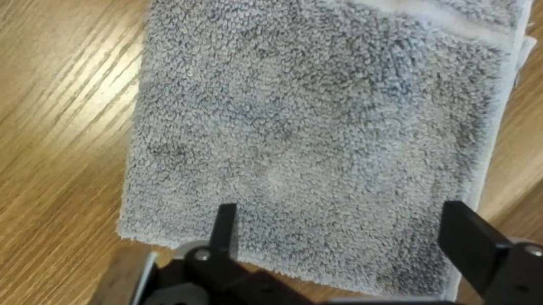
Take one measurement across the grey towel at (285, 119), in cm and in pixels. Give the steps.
Real size ~ 18.5 cm
Edges: (138, 99), (491, 148)
Size in pixels = sqrt((491 - 138)**2 + (148 - 99)**2) = 356 px
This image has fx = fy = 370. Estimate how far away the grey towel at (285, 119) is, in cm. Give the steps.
Distance from the camera = focal length * real size / size in pixels = 370 * 18.5 / 356 = 19.2 cm
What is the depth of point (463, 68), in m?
0.19
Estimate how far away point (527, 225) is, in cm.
20.9
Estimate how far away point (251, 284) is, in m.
0.10
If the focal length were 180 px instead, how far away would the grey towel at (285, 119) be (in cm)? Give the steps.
Distance from the camera = focal length * real size / size in pixels = 180 * 18.5 / 356 = 9.4 cm
